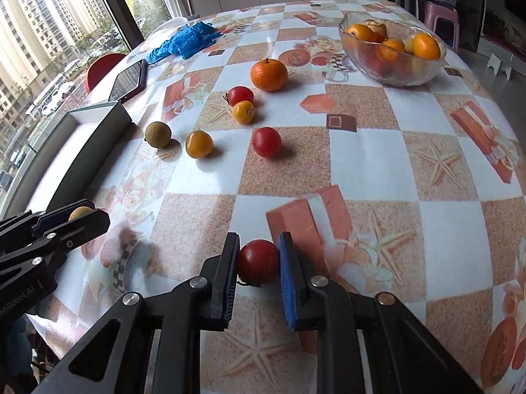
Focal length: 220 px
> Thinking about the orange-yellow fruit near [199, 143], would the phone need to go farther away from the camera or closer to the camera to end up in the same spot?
closer
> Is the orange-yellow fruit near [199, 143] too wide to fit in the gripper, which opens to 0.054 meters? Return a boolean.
False
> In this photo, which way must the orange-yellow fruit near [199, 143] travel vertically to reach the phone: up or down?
up
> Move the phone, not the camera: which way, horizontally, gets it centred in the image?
right
